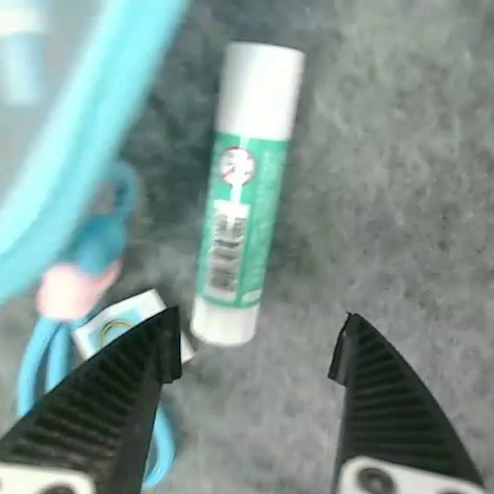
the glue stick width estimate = 2.0 cm.
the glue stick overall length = 8.4 cm.
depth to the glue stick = 13.2 cm.
